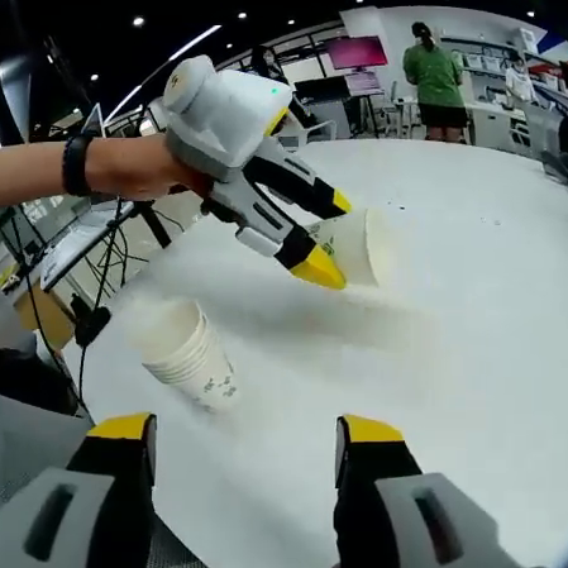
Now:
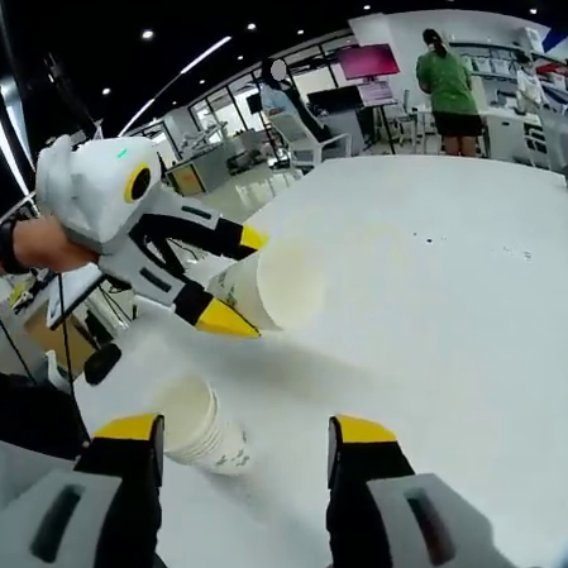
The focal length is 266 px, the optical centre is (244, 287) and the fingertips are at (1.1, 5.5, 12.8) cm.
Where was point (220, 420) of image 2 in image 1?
[208, 337]
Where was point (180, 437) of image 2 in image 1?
[165, 353]
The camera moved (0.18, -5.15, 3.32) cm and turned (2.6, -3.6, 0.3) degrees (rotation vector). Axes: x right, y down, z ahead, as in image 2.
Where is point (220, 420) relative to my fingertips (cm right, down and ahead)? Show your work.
In image 1: (208, 337)
Lens distortion: too large to triangulate
Depth by eye ~ 19.0 cm
Right of the camera ~ -1.9 cm
Down from the camera ~ 10.5 cm
Offset = (right, down, depth) - fingertips = (-1.9, 10.5, 19.0) - (1.1, 5.5, 12.8) = (-3.0, 5.0, 6.2) cm
Is that point where the fingertips would close? no
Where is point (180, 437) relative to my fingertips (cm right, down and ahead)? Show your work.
In image 1: (165, 353)
Lens distortion: too large to triangulate
Depth by eye ~ 17.2 cm
Right of the camera ~ -4.8 cm
Down from the camera ~ 11.2 cm
Offset = (right, down, depth) - fingertips = (-4.8, 11.2, 17.2) - (1.1, 5.5, 12.8) = (-5.9, 5.7, 4.4) cm
Is that point where the fingertips would close? no
